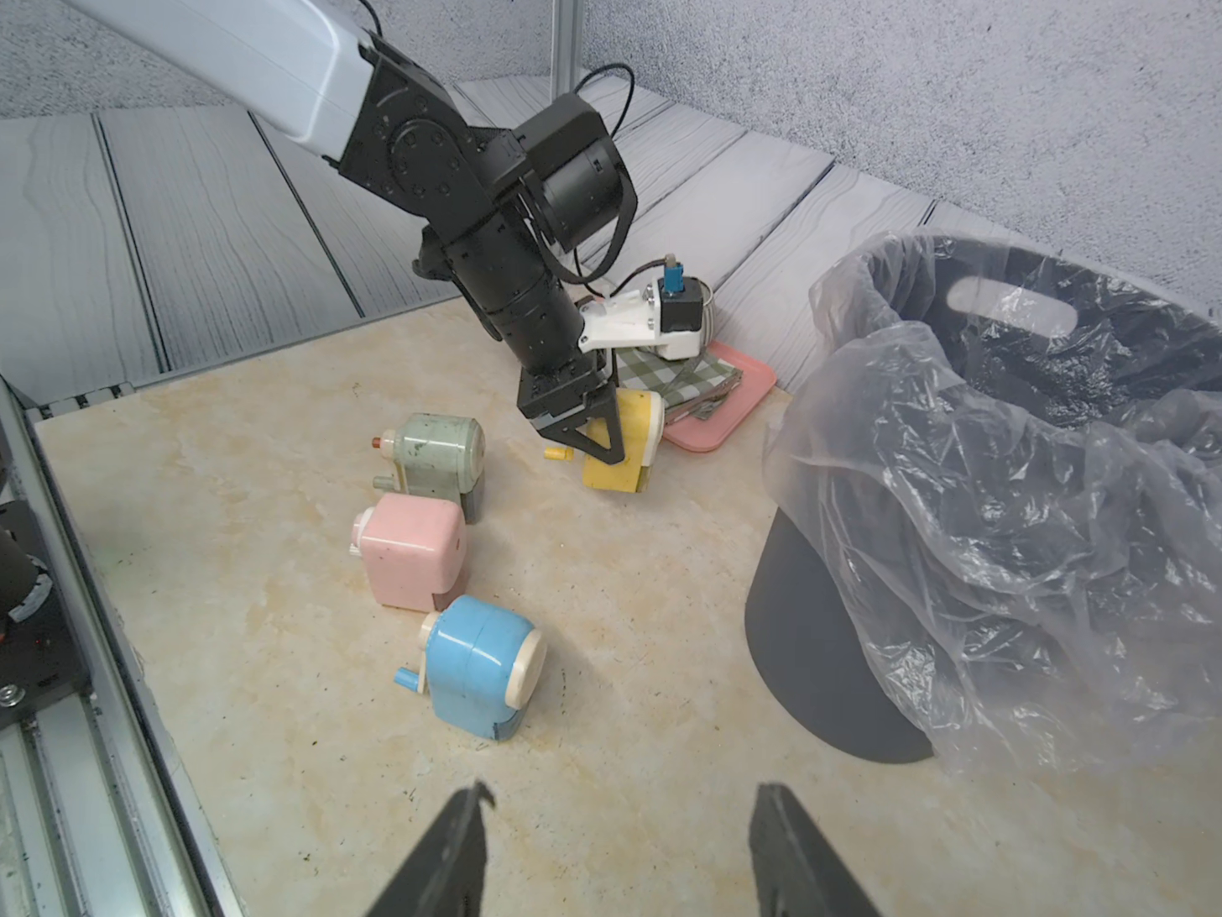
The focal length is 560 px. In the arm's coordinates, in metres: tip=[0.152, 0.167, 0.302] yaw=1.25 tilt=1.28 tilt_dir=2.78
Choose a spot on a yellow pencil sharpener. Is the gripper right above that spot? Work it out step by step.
Yellow pencil sharpener: pixel (629, 440)
Spot straight below the gripper: below the picture
Offset right in the picture ≈ 0.023 m
Offset up in the picture ≈ 0.318 m
Picture right, in the arm's axes = (cos(yaw), sin(yaw)) = (cos(1.25), sin(1.25)) = (0.315, 0.949)
Picture up, in the arm's axes = (-sin(yaw), cos(yaw)) = (-0.949, 0.315)
Move = offset right × picture right + offset up × picture up = 0.023 × (0.315, 0.949) + 0.318 × (-0.949, 0.315) = (-0.295, 0.122) m
New position = tip + move = (0.152, 0.167) + (-0.295, 0.122) = (-0.143, 0.289) m
Length of the move = √((-0.295)² + 0.122²) = 0.319 m
Lined up (within 0.02 m)? 0.319 ≥ 0.02, so no
